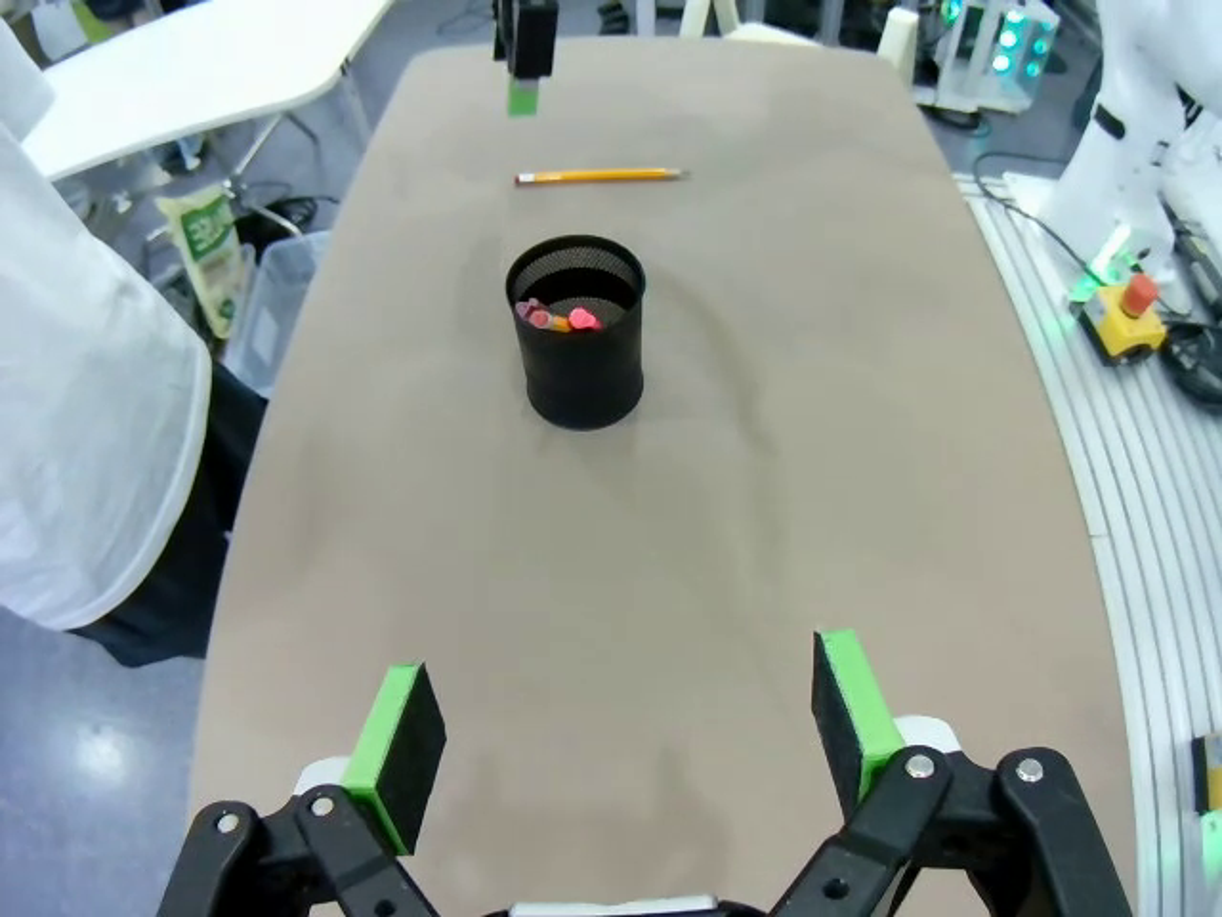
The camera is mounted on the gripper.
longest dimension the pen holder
~4.9 in.
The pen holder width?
~2.8 in.
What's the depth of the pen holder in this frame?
~16.1 in.
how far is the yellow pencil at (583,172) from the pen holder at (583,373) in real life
~11.0 in.
